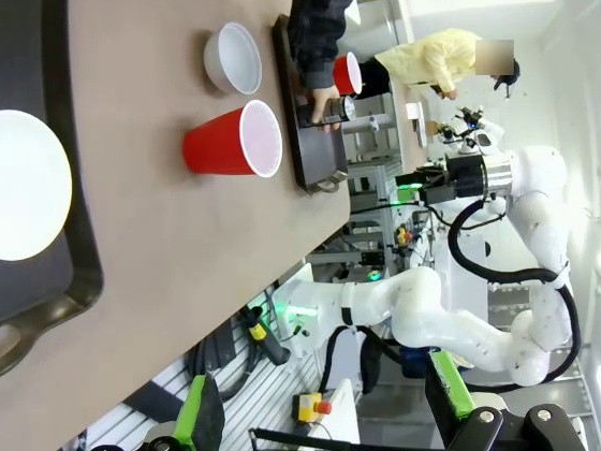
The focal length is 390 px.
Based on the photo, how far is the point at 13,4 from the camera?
0.863 feet

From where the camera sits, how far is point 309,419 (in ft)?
3.779

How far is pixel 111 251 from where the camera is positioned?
42.2 centimetres

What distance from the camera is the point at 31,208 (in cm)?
28.8

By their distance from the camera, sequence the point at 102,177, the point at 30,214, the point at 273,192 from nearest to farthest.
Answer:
the point at 30,214, the point at 102,177, the point at 273,192

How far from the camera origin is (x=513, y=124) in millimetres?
4004

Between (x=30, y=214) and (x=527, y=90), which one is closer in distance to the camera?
(x=30, y=214)

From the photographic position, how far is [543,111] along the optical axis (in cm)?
387.2

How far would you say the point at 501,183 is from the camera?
2.074ft

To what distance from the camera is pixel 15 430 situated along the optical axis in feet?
0.849

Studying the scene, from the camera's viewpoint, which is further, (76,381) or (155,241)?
(155,241)

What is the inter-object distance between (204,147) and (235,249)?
249 mm

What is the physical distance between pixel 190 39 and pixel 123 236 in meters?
0.355

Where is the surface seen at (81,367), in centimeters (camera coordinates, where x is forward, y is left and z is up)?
(35.7, 23.8, -15.5)

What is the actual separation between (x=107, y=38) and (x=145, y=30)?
84 millimetres

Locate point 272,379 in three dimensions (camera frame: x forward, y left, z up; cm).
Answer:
(107.7, 8.2, -45.0)

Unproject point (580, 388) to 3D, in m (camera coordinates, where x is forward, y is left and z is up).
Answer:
(3.007, -2.869, -1.662)

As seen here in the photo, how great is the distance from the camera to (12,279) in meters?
0.287

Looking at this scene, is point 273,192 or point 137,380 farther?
point 273,192

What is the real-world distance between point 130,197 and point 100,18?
23.2 cm

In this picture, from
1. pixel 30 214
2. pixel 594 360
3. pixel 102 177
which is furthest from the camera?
pixel 594 360

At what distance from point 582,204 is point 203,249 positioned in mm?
4379

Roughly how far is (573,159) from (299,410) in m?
4.185
